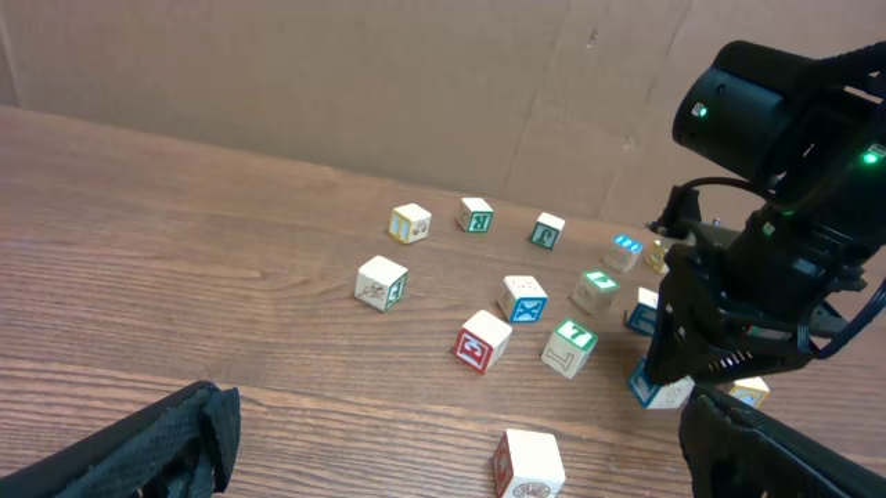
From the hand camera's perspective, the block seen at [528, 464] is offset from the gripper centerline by 142 mm down.
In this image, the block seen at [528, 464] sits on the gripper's right.
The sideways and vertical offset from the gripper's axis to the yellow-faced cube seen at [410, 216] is 35 mm left and 99 mm down.
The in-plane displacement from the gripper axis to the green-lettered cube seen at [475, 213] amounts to 35 mm right and 116 mm down.
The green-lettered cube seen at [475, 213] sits 426 mm from the gripper's fingertips.
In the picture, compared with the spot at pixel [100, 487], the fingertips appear higher.
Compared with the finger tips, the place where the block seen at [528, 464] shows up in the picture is lower.
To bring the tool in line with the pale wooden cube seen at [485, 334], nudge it right.
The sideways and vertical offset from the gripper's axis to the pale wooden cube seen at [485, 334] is 30 mm right and 129 mm down.
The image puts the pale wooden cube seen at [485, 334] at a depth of 332 mm.
